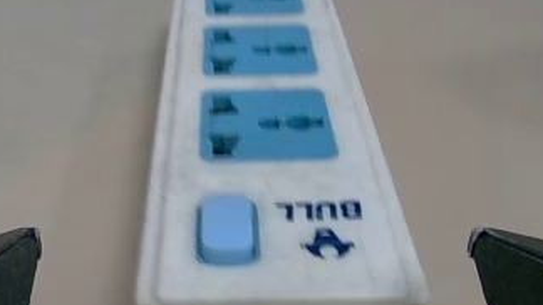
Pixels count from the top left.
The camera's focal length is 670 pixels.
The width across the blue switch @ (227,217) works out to 0.01 meters.
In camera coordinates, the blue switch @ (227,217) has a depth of 0.13 meters.
